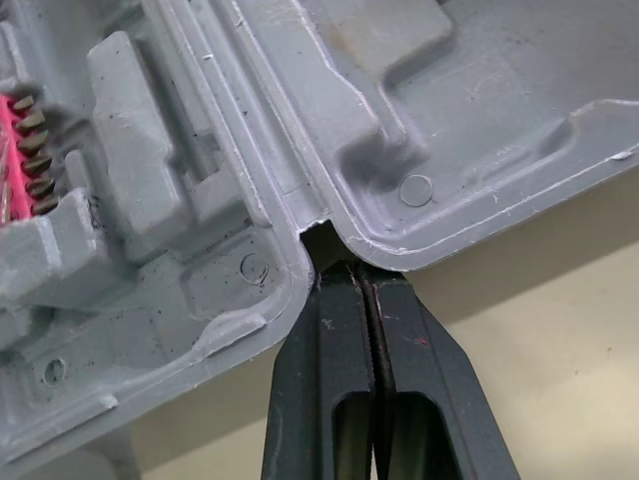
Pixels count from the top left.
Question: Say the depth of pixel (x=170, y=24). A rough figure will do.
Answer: 107 mm

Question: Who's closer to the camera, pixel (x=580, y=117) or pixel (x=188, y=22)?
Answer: pixel (x=580, y=117)

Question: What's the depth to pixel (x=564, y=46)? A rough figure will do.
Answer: 92 mm

